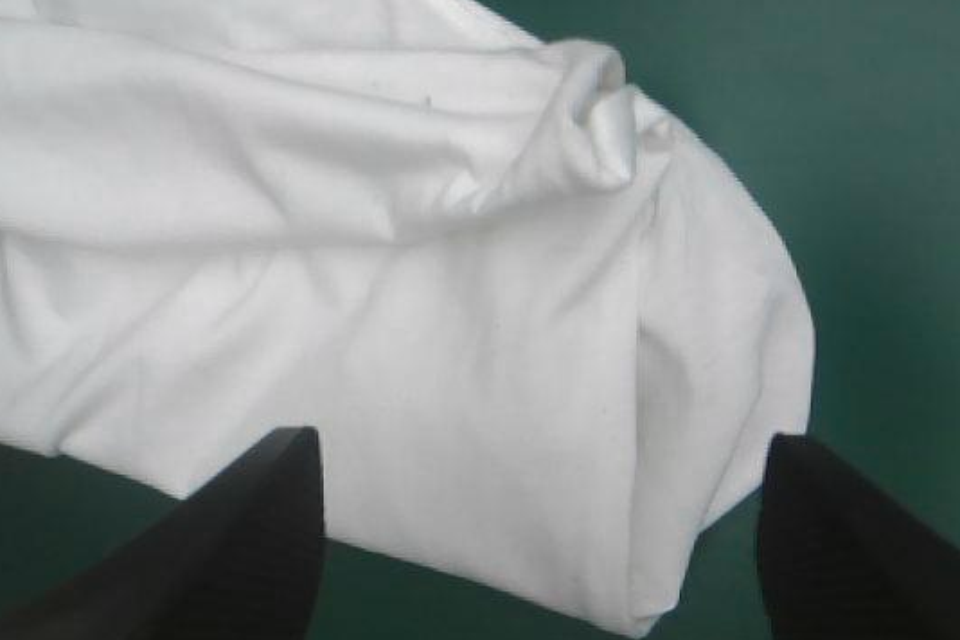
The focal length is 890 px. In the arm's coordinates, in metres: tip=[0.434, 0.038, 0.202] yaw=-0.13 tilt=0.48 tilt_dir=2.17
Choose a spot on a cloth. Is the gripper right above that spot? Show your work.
Cloth: at (304, 195)
Going straight down, the gripper lands at: (667, 389)
Offset right in the image ≈ -0.095 m
Offset up in the image ≈ 0.046 m
Image right, in the arm's axes = (cos(yaw), sin(yaw)) = (cos(-0.13), sin(-0.13)) = (0.992, -0.130)
Image up, in the arm's axes = (-sin(yaw), cos(yaw)) = (0.130, 0.992)
Move = offset right × image right + offset up × image up = -0.095 × (0.992, -0.130) + 0.046 × (0.130, 0.992) = (-0.088, 0.058) m
Goal = tip + move = (0.434, 0.038) + (-0.088, 0.058) = (0.346, 0.096) m
Distance to move = √((-0.088)² + 0.058²) = 0.105 m
Lined up (within 0.02 m)? 0.105 ≥ 0.02, so no
